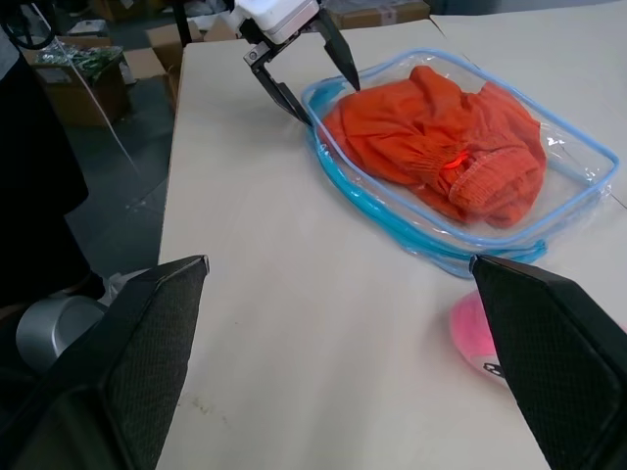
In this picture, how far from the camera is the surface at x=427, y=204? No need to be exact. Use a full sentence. In this image, the depth of the surface at x=427, y=204 is roughly 33 centimetres.
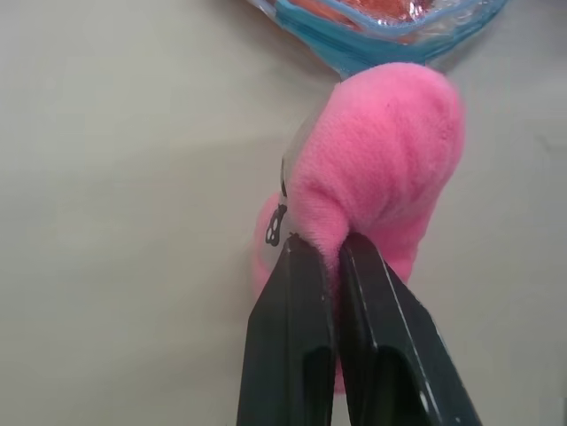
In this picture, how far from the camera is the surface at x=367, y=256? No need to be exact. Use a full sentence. In this image, the depth of the surface at x=367, y=256 is roughly 7 centimetres.
